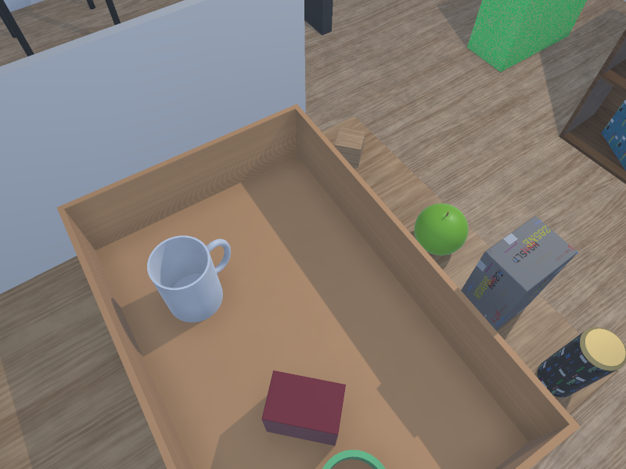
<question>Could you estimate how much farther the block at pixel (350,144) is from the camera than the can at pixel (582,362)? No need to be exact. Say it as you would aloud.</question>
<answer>Two hundred seventy-nine millimetres.</answer>
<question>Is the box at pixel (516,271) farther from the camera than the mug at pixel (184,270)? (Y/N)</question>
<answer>N.</answer>
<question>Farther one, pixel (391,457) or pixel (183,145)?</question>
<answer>Pixel (183,145).</answer>
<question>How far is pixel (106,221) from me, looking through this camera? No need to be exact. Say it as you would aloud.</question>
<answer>Seven hundred thirty-nine millimetres.</answer>
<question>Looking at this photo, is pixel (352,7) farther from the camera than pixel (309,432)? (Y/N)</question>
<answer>Y.</answer>
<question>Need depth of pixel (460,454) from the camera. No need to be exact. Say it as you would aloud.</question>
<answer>Six hundred thirteen millimetres.</answer>
